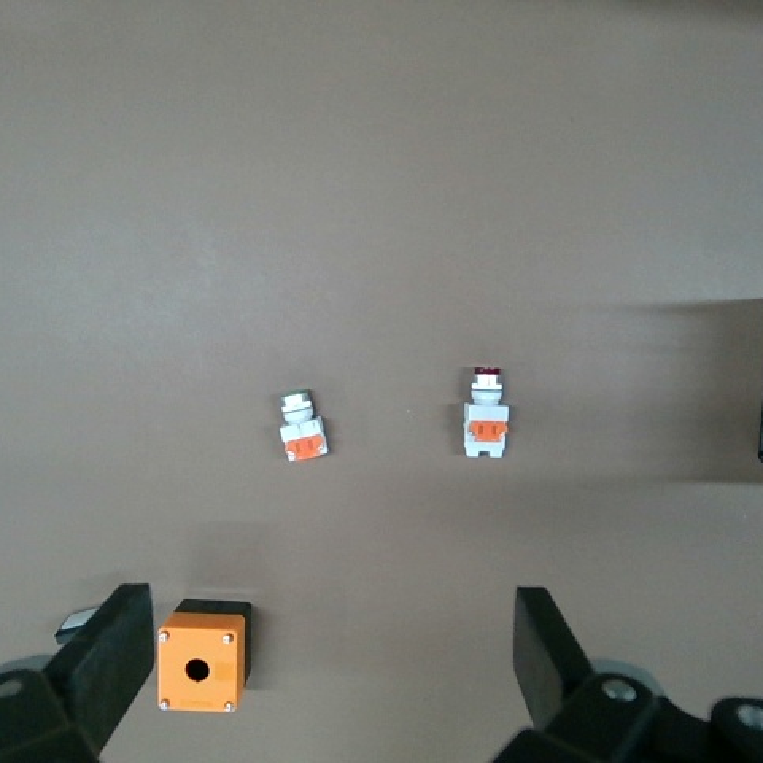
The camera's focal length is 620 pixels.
**I want to touch the orange box located at (x=205, y=636). How should I move, in my own frame? Report lengths in inches.**
5.5in left, then 7.7in down, then 14.6in forward

